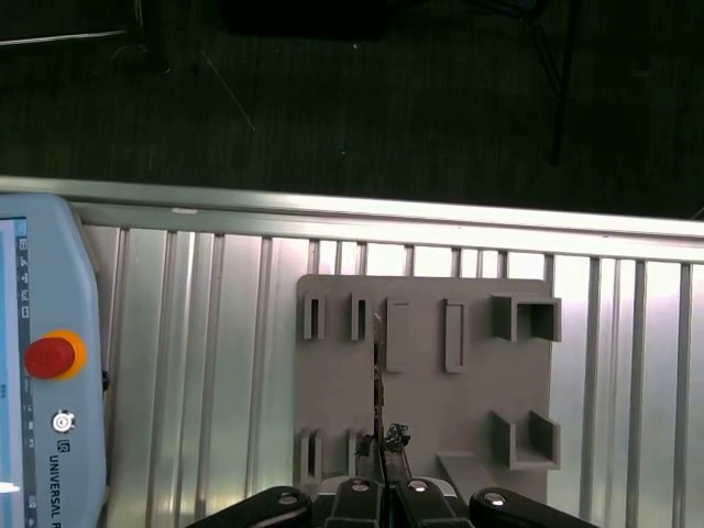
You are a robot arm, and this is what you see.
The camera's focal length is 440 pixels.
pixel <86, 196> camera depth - 36 centimeters
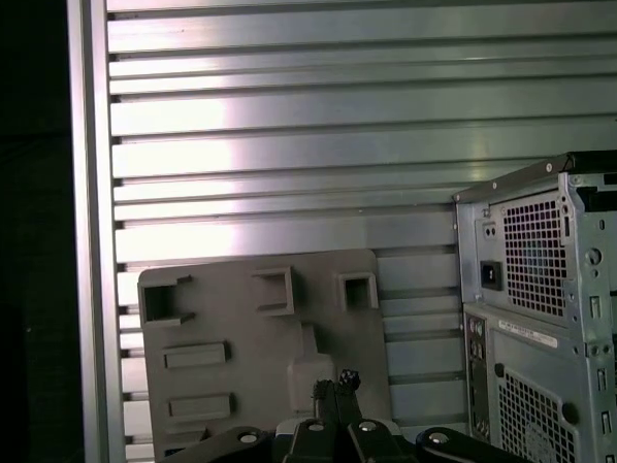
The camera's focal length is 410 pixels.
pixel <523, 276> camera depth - 29 centimeters
